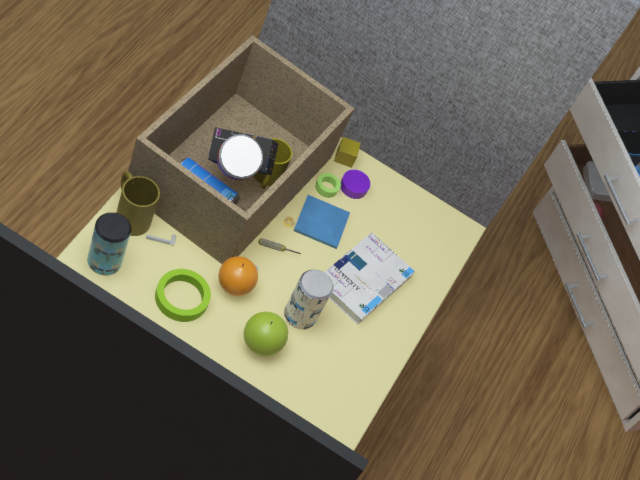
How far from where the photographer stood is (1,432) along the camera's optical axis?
241.5 centimetres

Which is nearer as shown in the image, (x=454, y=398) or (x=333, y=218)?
(x=333, y=218)

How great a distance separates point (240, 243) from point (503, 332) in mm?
1185

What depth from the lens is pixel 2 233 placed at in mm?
1908

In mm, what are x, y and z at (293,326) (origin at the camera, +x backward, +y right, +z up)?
(-2381, -51, -165)

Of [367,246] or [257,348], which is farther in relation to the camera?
[367,246]

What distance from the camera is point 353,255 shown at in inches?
98.07

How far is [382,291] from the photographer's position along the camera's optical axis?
2.462 m

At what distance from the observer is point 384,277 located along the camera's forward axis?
8.145 feet

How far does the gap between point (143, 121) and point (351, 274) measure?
3.754ft

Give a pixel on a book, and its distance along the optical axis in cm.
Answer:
[366,277], 247.0 cm

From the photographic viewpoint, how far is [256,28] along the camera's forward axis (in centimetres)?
370.0

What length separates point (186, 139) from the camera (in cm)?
256.1

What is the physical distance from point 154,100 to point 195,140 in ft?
3.011

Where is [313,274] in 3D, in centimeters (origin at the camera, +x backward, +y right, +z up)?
(-231.8, -1.2, -6.4)

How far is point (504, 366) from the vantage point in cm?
328.0

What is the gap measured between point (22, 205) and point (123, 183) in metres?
0.821

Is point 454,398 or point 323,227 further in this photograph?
point 454,398
